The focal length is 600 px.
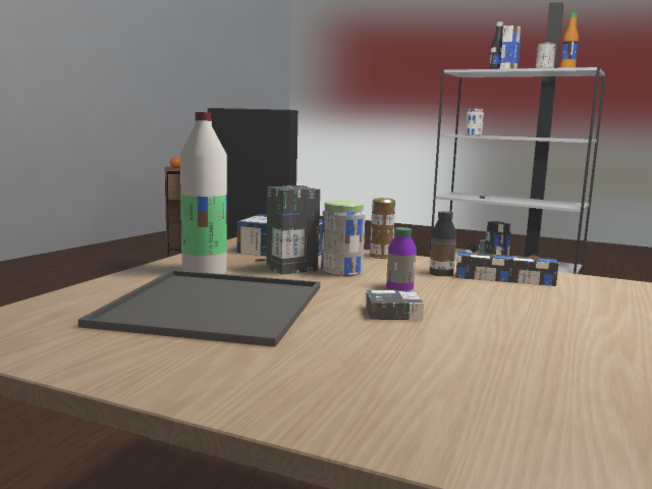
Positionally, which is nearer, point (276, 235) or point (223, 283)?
point (223, 283)

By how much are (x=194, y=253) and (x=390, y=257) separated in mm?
377

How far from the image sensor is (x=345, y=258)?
3.867 ft

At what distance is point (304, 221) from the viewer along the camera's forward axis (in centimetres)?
119.6

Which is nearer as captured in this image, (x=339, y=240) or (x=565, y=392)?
(x=565, y=392)

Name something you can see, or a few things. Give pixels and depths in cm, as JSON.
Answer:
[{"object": "bottle", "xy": [401, 261], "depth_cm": 109.0}, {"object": "jar", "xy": [342, 237], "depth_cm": 117.0}, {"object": "tray", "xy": [208, 308], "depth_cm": 95.3}]

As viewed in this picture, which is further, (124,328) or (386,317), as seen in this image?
(386,317)

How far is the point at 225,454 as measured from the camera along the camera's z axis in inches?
22.95

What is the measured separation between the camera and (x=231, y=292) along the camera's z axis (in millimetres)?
1043

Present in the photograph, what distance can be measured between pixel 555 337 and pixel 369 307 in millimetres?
280

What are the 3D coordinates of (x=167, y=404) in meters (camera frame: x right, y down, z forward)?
(-0.167, 0.169, 0.631)

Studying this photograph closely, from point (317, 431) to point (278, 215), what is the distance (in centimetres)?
64.6

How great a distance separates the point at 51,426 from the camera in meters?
1.822

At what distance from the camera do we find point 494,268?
1.189m

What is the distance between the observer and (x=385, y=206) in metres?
1.340

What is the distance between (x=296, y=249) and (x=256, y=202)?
4.713ft

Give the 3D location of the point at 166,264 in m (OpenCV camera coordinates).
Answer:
(-0.332, 0.041, 1.247)

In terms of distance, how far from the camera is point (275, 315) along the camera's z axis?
3.047 feet
